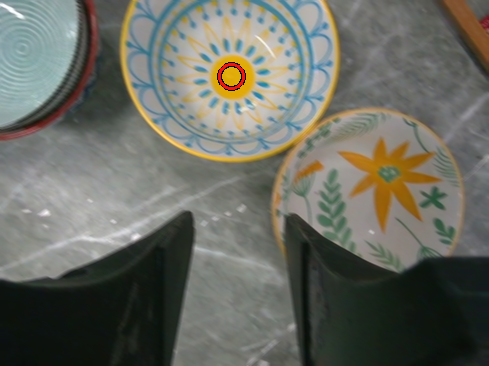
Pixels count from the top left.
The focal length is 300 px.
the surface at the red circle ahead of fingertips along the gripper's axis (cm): 11.2
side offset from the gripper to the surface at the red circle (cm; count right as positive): -1.0
